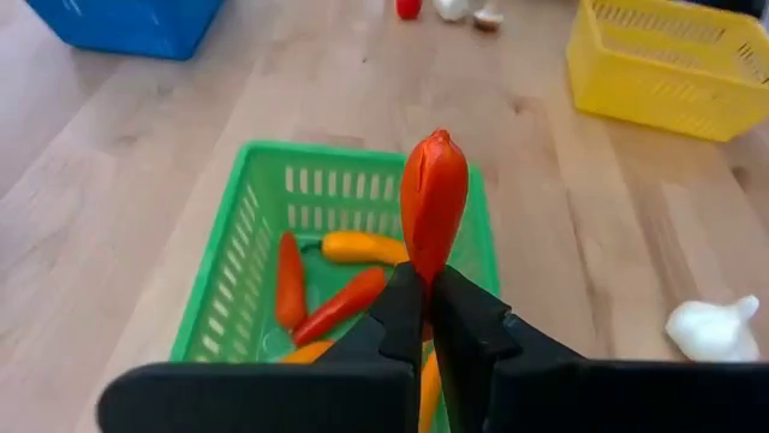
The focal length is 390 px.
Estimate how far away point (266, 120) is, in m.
0.27
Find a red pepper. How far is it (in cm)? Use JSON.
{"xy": [351, 301], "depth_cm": 18.7}
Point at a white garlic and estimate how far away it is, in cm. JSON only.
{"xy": [709, 331], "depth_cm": 18.8}
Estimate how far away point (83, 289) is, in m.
0.19
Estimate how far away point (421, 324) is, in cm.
7.7
